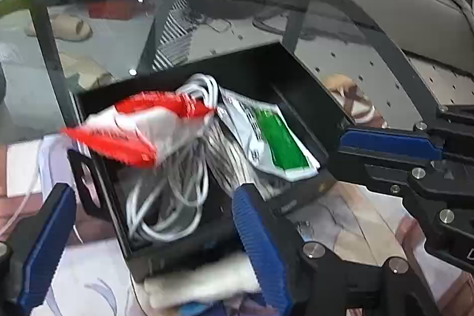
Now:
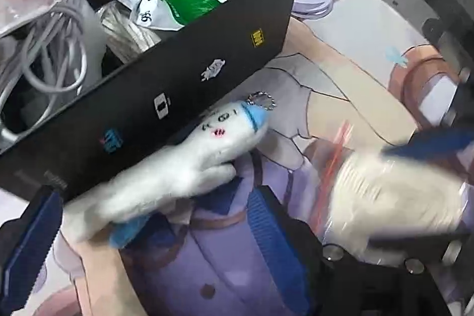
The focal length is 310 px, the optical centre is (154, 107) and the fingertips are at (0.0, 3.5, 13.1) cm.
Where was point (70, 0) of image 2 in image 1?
[206, 128]
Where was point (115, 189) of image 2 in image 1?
[202, 278]
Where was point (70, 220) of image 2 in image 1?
[153, 291]
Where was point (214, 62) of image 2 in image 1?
[292, 202]
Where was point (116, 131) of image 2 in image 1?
[218, 240]
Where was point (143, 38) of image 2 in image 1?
[240, 165]
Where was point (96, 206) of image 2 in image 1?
[182, 286]
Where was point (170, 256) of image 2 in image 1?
out of view
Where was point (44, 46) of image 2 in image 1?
[180, 161]
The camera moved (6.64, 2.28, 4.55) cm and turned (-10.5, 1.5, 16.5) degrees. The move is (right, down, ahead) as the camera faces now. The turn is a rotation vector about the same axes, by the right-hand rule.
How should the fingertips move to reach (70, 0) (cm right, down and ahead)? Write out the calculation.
Match in image 1: (206, 128)
Lens distortion: small
Without the rotation = (206, 128) rotated by (10.5, -1.5, -16.5) degrees = (194, 57)
Disparity in x = 194 - 70 = 124 px
Pixels from centre = 194 - 154 = 40 px
Depth = (focal length * move right - pixels from centre * move ahead) / disparity = (310 * 6.64 - 40 * 4.55) / 124 = (2058.4 - 182) / 124 = 1876.4 / 124 = 15.1 cm
Right of the camera ≈ -4.4 cm
Down from the camera ≈ -5.6 cm
Offset = (right, down, depth) - fingertips = (-4.4, -5.6, 15.1) - (0.0, 3.5, 13.1) = (-4.4, -9.1, 2.0) cm
Is that point where the fingertips would close? no
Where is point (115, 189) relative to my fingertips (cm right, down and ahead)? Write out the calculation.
Match in image 1: (202, 278)
Lens distortion: too large to triangulate
Depth by eye ≈ 13.6 cm
Right of the camera = (x - centre x) * depth / focal length = (115 - 154) * 13.6 / 310 = -1.7 cm
Down from the camera = (y - centre y) * depth / focal length = (189 - 107) * 13.6 / 310 = 3.6 cm
Offset = (right, down, depth) - fingertips = (-1.7, 3.6, 13.6) - (0.0, 3.5, 13.1) = (-1.7, 0.1, 0.5) cm
Is that point where the fingertips would close? yes
